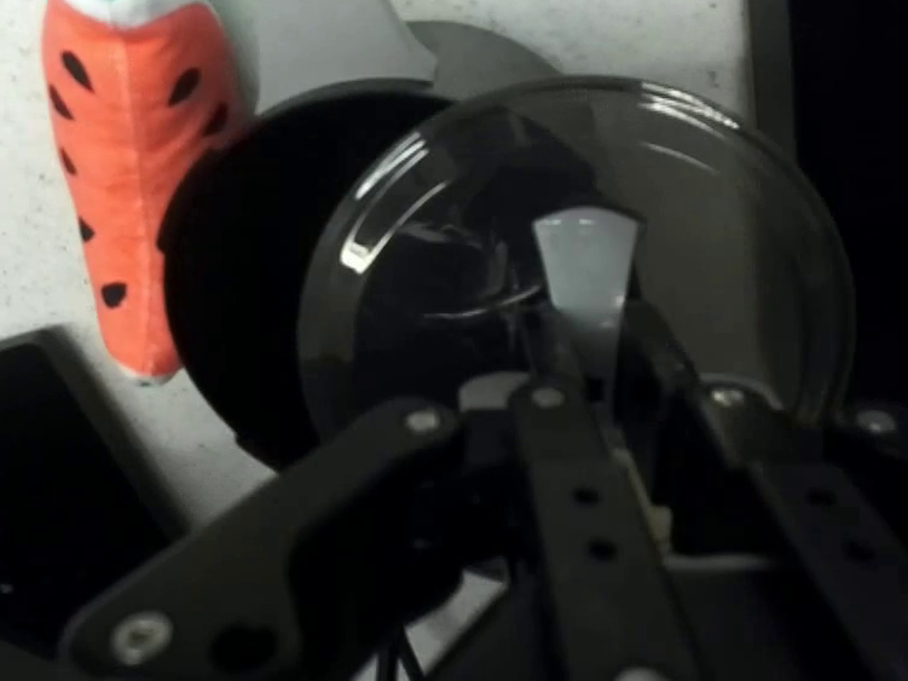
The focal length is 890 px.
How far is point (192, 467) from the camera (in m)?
0.34
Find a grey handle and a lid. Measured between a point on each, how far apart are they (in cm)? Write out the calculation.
Grey handle: pixel (336, 38), depth ≈ 18.5 cm
Lid: pixel (584, 189), depth ≈ 16.0 cm
Offset across the image ≈ 5.7 cm
Depth offset = 18.5 - 16.0 = 2.5 cm
Distance = sqrt(offset across the image^2 + depth offset^2) = sqrt(5.7^2 + 2.5^2) = 6.2 cm
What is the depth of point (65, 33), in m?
0.20
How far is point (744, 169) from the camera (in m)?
0.16
